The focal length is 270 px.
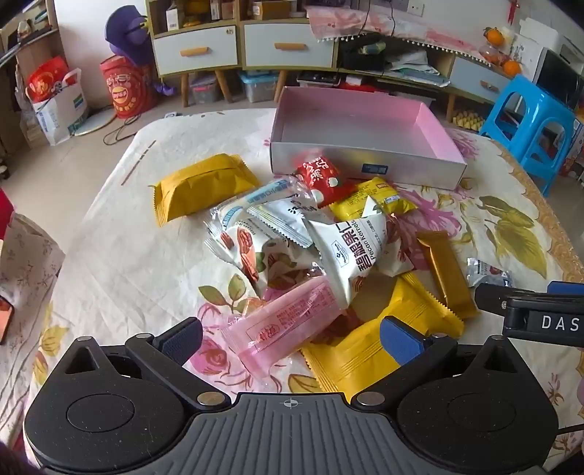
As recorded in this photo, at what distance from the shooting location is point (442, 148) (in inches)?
13.39

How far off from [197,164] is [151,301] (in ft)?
0.51

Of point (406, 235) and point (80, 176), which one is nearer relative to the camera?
point (406, 235)

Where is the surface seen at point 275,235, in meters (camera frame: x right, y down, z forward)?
(-0.013, -0.014, 0.215)

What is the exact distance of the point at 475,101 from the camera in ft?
3.44

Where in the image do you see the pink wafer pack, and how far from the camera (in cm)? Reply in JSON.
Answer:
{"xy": [285, 322], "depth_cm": 18.3}

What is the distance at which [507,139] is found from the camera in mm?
821

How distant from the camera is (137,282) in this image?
0.786ft

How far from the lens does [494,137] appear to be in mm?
914

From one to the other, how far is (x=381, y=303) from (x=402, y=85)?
3.908 feet

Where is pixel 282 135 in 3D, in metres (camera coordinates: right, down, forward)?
(-0.015, -0.174, 0.377)

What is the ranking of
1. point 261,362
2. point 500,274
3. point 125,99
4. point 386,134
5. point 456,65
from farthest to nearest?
point 125,99, point 456,65, point 386,134, point 500,274, point 261,362

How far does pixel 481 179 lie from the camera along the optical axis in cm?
35.0

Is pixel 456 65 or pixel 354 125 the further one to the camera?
pixel 456 65

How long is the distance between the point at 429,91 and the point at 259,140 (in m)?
1.11

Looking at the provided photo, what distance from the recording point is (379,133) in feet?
1.30

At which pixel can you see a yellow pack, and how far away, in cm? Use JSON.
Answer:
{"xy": [369, 346], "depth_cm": 17.7}

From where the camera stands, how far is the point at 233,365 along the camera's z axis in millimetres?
199

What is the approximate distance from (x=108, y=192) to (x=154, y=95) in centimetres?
116.9
